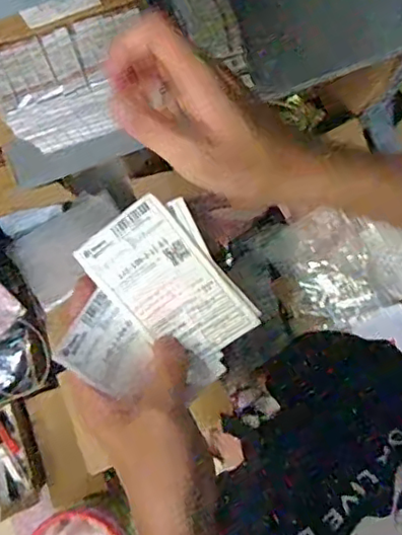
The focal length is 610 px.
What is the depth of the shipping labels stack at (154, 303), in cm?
43.3
